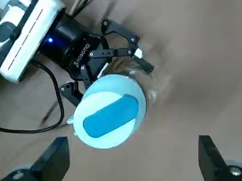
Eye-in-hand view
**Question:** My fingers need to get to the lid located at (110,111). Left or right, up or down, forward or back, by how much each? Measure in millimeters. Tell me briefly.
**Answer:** Head 25 mm to the left, 4 mm up and 43 mm forward.

